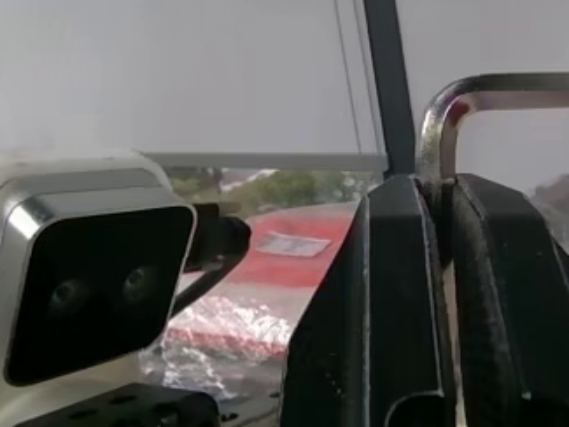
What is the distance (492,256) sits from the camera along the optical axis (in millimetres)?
72

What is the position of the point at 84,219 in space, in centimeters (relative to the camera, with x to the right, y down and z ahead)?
(-3.9, 0.1, 14.2)

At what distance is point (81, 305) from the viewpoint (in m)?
0.153

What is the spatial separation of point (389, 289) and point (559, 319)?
0.055ft

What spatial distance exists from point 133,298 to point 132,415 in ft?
0.085

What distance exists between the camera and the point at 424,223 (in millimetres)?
80

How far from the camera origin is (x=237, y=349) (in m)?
0.457

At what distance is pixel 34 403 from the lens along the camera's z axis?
0.162 metres

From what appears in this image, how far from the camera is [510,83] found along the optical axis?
3.87 inches

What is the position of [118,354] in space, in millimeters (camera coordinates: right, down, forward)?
(-39, 33, 170)

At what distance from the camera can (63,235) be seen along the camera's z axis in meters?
0.140

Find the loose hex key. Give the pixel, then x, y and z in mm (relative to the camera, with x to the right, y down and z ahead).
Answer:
(508, 91), at (33, -18, 97)

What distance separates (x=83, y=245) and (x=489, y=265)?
96 millimetres

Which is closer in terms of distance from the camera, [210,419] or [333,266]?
[333,266]

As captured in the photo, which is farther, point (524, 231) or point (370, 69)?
point (370, 69)

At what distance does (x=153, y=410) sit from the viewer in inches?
6.19

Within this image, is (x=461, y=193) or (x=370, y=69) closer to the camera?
(x=461, y=193)
